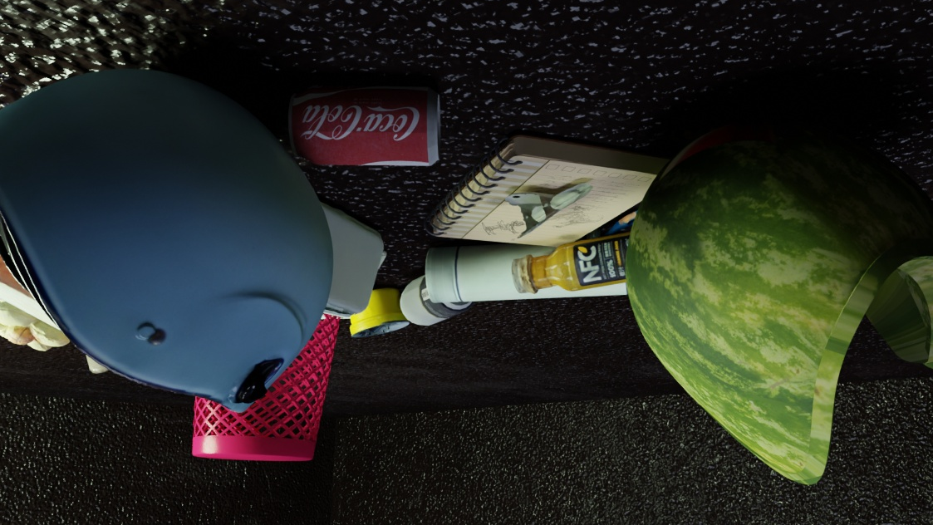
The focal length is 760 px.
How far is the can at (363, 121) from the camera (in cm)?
52.0
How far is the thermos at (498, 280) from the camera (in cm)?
87.4
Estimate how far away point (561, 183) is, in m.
0.701
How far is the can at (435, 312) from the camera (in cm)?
99.4
